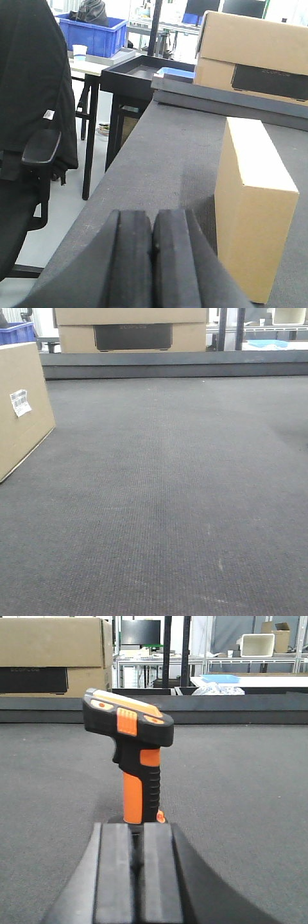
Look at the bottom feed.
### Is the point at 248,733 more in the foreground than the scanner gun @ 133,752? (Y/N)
N

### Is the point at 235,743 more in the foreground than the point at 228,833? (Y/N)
N

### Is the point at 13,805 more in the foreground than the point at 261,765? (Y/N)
Y

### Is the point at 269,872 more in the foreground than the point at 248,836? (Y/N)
Y

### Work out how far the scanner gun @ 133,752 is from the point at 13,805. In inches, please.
9.6

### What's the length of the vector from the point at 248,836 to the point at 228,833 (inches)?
0.9

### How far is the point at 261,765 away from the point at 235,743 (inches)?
5.6

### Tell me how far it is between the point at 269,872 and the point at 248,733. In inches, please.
22.3

